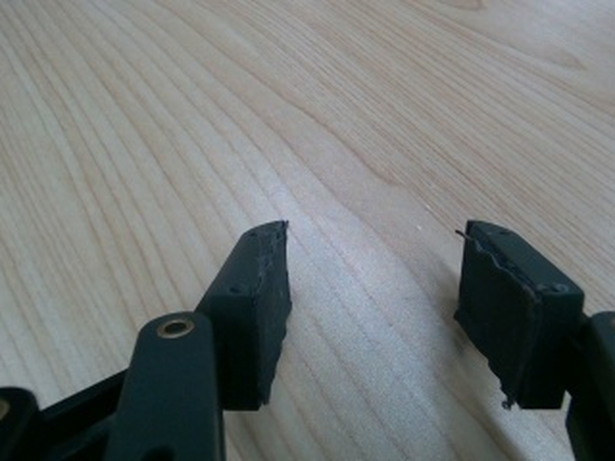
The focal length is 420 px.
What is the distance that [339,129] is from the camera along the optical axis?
0.466 feet

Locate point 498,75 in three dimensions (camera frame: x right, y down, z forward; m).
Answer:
(0.072, -0.058, 0.151)

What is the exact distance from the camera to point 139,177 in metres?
0.137

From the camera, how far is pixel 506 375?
72mm

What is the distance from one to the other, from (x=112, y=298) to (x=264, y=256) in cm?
5.8

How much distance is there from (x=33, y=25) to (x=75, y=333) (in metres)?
0.144

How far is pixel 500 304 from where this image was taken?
0.239 ft

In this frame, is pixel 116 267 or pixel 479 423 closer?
pixel 479 423

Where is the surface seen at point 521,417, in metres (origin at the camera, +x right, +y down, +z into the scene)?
(0.049, 0.043, 0.091)

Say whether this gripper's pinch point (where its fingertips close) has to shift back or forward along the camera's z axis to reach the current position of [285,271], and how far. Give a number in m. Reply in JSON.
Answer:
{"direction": "back", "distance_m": 0.018}

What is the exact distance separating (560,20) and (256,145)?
5.48 inches

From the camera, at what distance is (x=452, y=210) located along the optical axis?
12.2 cm

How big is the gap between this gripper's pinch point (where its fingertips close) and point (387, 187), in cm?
2.7

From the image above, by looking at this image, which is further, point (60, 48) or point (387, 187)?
point (60, 48)

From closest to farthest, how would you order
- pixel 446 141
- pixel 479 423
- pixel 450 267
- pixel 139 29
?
pixel 479 423 < pixel 450 267 < pixel 446 141 < pixel 139 29

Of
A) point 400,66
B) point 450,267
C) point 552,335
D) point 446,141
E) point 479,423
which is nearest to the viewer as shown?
point 552,335

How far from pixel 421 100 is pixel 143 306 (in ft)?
0.368

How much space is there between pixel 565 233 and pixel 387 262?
0.053m

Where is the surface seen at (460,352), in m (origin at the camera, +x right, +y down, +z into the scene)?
(0.038, 0.030, 0.100)

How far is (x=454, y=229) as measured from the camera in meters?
0.118

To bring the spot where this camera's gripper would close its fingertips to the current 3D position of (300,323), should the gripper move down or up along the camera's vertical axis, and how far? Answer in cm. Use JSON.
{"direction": "down", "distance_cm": 1.7}

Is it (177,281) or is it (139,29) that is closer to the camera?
(177,281)

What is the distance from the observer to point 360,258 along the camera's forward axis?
116mm

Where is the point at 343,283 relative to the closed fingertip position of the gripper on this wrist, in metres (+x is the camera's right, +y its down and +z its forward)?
(-0.008, 0.008, 0.001)

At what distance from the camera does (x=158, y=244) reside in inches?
4.85

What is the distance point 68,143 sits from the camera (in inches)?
5.78

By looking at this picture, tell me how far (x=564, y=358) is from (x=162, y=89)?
0.152m
